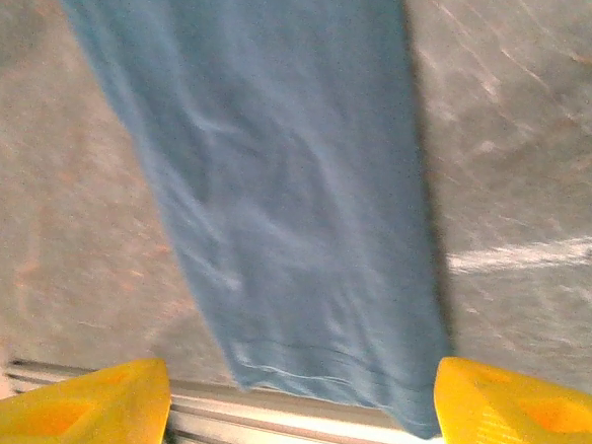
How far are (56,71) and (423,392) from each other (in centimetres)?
31.0

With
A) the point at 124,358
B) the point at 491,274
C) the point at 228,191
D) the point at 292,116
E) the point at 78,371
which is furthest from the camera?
the point at 78,371

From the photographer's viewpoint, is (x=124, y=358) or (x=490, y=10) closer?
(x=490, y=10)

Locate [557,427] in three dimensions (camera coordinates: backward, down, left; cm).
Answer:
(-7.1, 3.8, -4.8)

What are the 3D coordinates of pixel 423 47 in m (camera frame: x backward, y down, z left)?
(-0.149, -0.066, -0.048)

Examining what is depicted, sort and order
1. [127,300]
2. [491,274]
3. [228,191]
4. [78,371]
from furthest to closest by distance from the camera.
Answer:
[78,371], [127,300], [228,191], [491,274]

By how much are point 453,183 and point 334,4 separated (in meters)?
0.088

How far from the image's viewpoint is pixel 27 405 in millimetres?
69

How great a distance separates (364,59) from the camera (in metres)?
0.162

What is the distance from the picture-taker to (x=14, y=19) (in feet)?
0.943

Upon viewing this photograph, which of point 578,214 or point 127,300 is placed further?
point 127,300

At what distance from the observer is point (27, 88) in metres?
0.309

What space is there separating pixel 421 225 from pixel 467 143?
39 millimetres

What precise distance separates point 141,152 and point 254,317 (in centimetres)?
12.6

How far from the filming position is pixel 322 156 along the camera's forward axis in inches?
7.35

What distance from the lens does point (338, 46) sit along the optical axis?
0.166 metres

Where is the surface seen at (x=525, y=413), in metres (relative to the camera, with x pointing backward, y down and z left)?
(-0.068, 0.034, -0.040)

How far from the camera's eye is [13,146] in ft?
1.159

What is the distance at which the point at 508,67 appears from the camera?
0.447 ft

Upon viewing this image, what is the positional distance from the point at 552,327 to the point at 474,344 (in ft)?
0.108

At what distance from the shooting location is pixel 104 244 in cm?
32.3

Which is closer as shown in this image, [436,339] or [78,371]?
[436,339]

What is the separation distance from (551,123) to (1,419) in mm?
167
